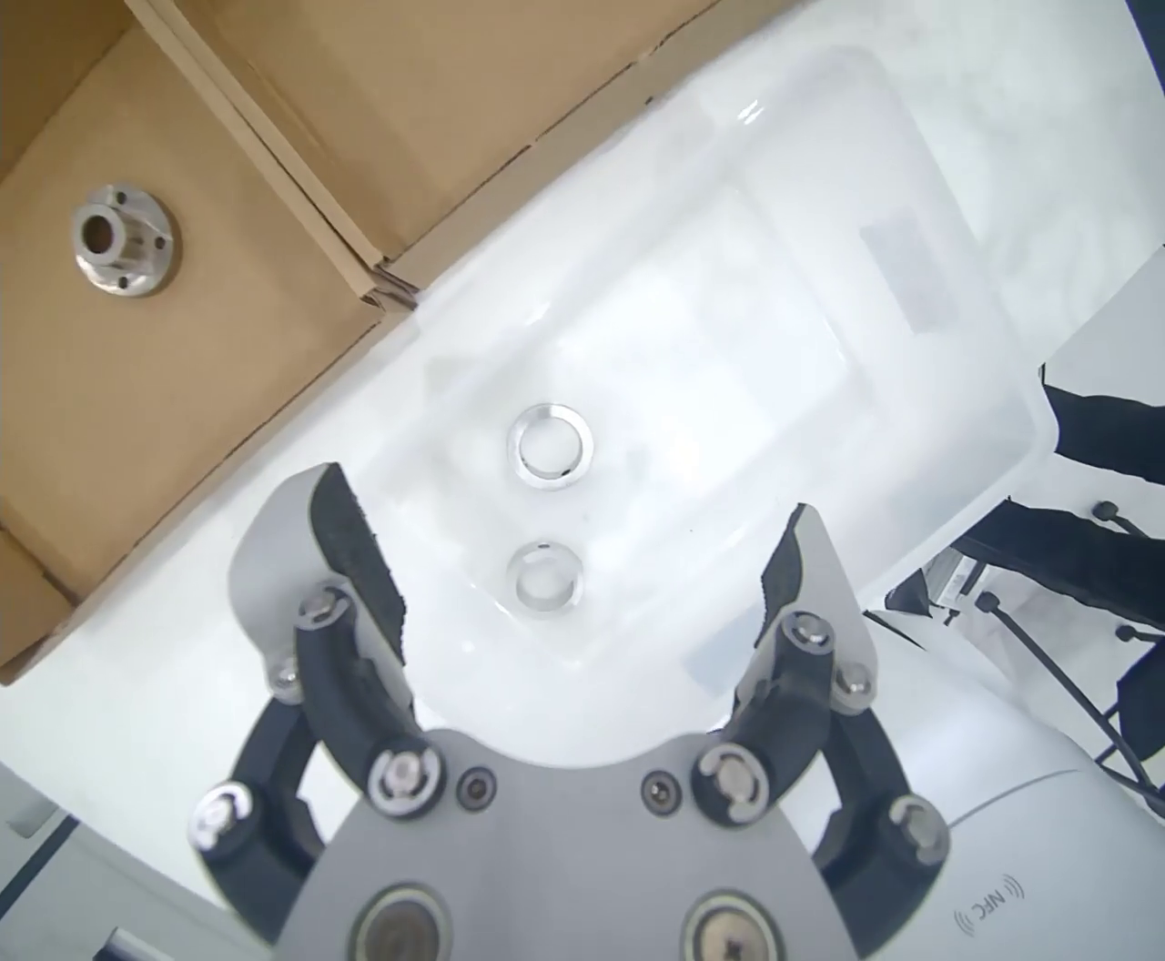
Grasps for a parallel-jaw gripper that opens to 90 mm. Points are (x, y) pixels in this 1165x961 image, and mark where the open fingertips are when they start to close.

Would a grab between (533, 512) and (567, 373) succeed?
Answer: Yes

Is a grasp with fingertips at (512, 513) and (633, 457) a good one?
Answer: No

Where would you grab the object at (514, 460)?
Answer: [[491, 461], [611, 429]]

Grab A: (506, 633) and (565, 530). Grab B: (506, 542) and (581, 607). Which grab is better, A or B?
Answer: B

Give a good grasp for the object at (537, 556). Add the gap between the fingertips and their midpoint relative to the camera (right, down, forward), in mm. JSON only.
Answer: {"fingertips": [[488, 582], [600, 574]], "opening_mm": 72, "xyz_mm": [-15, 60, 281]}

